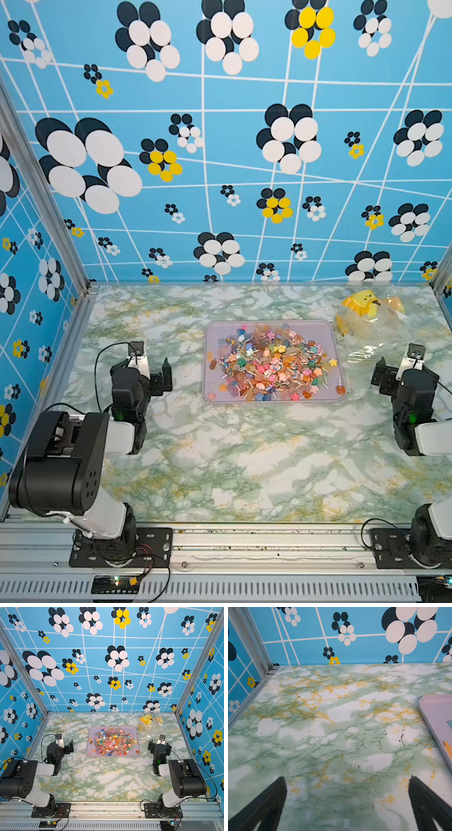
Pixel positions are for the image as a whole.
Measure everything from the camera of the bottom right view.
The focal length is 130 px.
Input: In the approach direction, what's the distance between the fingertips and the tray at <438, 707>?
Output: 6.8 inches ahead.
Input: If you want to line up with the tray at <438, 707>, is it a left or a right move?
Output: Should be right.
